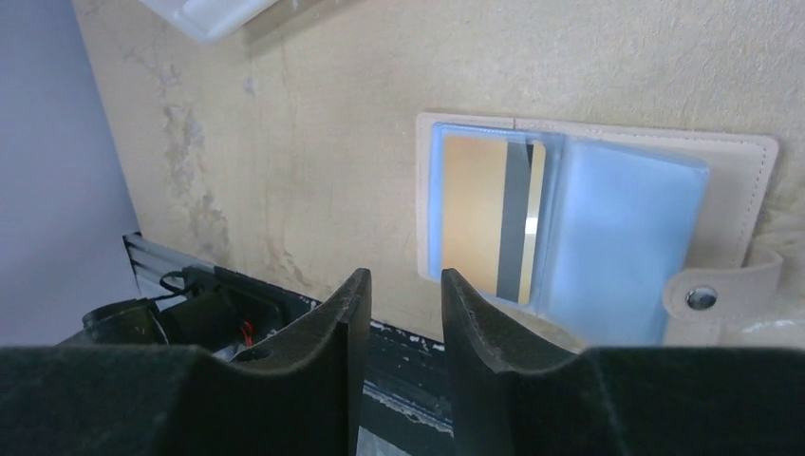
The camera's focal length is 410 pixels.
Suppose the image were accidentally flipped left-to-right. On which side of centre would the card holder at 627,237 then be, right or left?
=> Left
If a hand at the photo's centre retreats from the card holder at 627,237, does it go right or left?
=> Left
